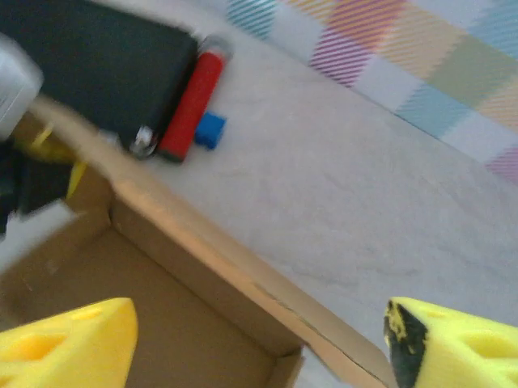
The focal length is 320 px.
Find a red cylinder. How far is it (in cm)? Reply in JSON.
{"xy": [173, 147], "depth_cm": 42.0}
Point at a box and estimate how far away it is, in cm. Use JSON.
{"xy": [225, 322], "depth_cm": 36.5}
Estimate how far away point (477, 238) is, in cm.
48.8
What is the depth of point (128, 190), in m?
0.190
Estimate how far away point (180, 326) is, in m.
0.355
